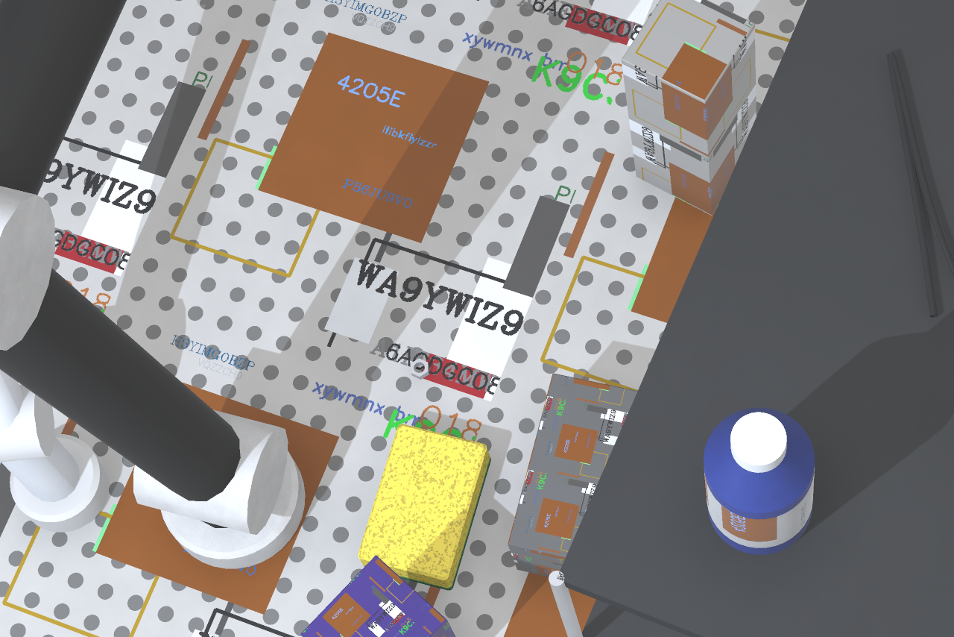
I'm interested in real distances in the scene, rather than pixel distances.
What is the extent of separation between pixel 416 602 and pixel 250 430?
175 mm

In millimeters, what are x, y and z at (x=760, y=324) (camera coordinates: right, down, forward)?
(169, 3, 1473)

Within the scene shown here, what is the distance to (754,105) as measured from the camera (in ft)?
5.964

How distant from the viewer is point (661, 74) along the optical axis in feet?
5.558

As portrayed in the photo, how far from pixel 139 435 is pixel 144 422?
0.016 metres

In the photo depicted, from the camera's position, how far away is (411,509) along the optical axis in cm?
178.0

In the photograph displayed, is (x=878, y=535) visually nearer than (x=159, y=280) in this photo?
Yes

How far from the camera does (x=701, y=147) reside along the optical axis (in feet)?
5.772

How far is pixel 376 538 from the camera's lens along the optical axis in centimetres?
177.5

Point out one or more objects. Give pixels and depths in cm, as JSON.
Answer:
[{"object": "box", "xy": [565, 468], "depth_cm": 173.8}]

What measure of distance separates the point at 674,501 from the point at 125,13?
76.5 centimetres

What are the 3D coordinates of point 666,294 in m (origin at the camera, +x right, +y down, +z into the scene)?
(0.142, -0.018, 1.851)

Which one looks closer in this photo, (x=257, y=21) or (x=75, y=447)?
(x=75, y=447)

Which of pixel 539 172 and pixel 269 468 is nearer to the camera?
pixel 269 468

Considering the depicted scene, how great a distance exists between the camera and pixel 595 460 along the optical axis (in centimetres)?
173.8

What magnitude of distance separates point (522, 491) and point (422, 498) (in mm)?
85

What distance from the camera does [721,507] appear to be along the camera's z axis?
1365 millimetres

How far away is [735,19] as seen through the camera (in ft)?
5.585
